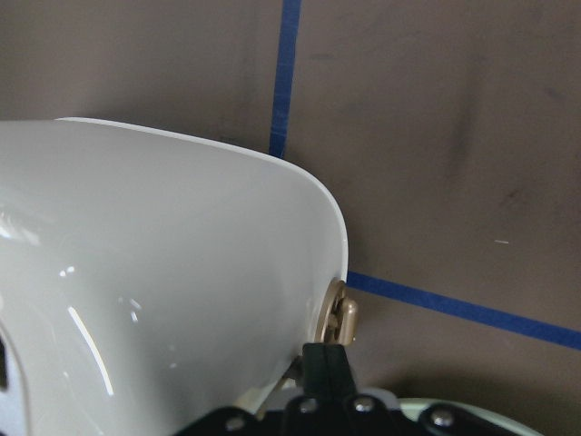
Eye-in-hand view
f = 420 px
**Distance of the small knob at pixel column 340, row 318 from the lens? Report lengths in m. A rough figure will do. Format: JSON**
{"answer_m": 0.19}

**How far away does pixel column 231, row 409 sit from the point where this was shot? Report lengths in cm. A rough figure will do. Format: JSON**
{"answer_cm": 11}

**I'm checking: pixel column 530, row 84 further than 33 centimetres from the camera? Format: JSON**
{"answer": false}

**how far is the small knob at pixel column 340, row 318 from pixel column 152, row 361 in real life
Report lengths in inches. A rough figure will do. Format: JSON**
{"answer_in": 4}

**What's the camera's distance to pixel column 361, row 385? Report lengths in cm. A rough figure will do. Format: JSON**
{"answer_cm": 26}

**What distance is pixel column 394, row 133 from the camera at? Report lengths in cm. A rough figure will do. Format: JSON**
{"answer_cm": 22}

